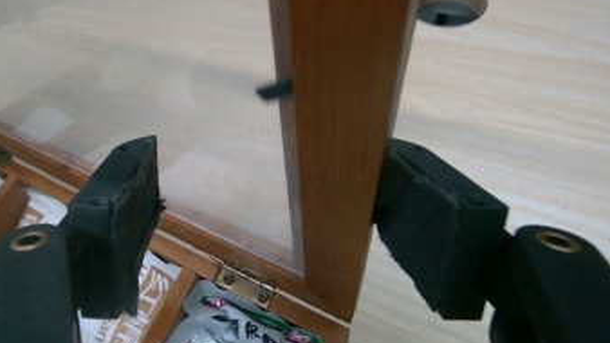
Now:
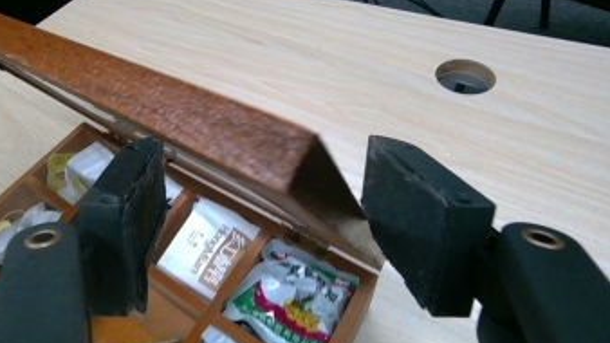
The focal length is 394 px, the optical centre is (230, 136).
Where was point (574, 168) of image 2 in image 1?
[606, 109]
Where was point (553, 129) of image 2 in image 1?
[570, 58]
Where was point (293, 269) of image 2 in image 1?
[231, 325]
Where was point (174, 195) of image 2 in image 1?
hidden
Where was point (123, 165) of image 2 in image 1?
on the gripper
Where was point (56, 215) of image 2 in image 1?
out of view
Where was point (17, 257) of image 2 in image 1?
on the gripper
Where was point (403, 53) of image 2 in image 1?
out of view
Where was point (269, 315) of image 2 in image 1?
out of view
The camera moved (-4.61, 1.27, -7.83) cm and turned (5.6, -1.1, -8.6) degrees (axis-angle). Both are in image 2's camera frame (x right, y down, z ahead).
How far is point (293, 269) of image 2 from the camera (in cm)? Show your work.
In image 1: (231, 325)
Lens distortion: small
Corrected for the turn = (231, 325) rotated by (-5.6, 1.1, 8.6) degrees = (206, 373)
Parallax in y = 373 - 269 = 104 px
Pixels from centre = 373 - 136 = 237 px
Depth = (focal length · move down - pixels from centre · move ahead) / parallax = (394 · 1.27 - 237 · (-7.83)) / 104 = (500.38 - (-1855.71)) / 104 = 2356.09 / 104 = 22.7 cm
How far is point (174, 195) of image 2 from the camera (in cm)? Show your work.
In image 1: hidden, so can't triangulate
Depth ≈ 28.2 cm
